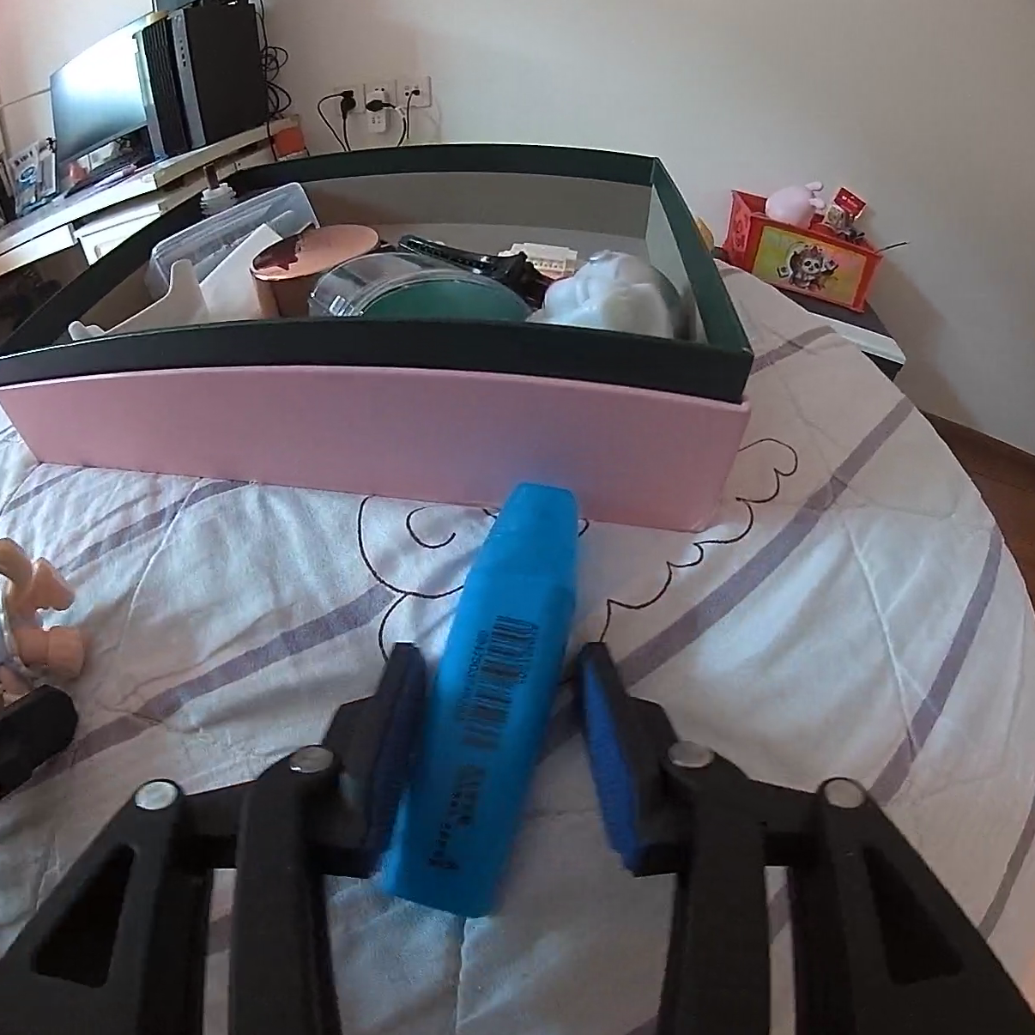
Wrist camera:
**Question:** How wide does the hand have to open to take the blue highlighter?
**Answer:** 1.0 inches, roughly.

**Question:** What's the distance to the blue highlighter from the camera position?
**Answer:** It's roughly 4.1 inches from the lens.

